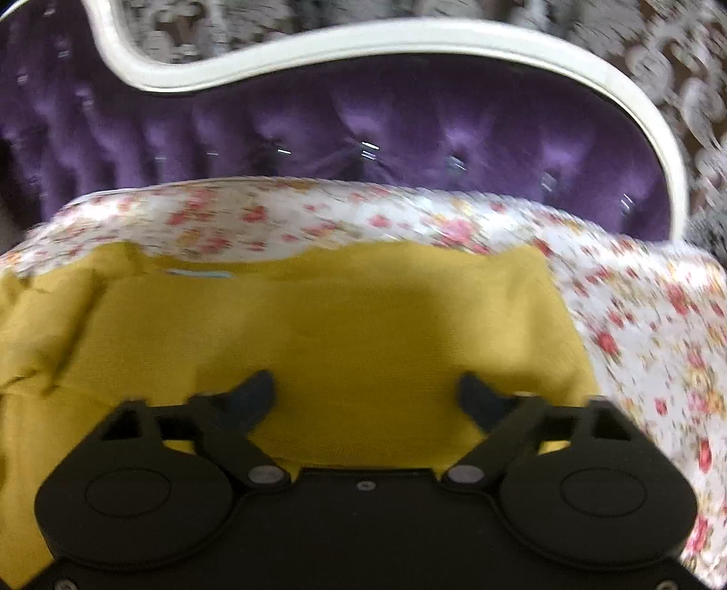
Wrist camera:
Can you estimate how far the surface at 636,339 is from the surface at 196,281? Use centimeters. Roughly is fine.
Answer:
31
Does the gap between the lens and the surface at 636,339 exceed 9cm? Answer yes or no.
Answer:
yes
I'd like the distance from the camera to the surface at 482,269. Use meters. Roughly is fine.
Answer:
0.21
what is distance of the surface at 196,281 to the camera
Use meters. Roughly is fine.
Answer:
0.20
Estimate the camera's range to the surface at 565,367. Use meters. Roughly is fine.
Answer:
0.14
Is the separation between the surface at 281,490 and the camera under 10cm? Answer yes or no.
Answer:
yes
